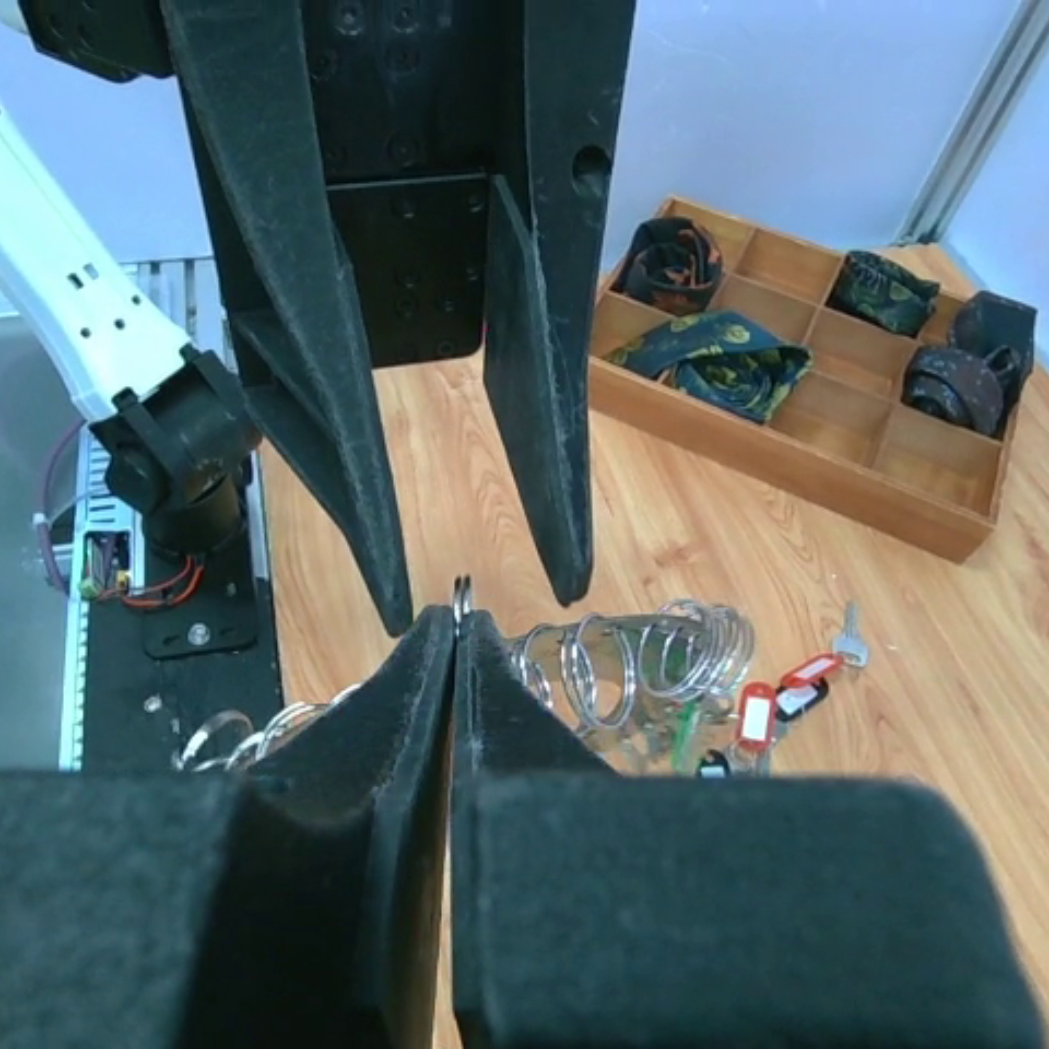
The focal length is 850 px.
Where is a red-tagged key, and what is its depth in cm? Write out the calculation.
Location: (759, 698)
Opposite edges: (754, 750), (760, 683)
Size in pixels = √((760 − 754)² + (750 − 683)²) = 67 px
Real size ≈ 4.5 cm
Distance from the camera = focal length × real size / size in pixels = 850 × 4.5 / 67 = 57.1 cm
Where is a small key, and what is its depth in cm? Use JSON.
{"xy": [846, 645], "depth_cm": 58.3}
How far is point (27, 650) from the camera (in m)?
0.537
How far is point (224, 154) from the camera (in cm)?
13.6
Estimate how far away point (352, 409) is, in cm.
15.3
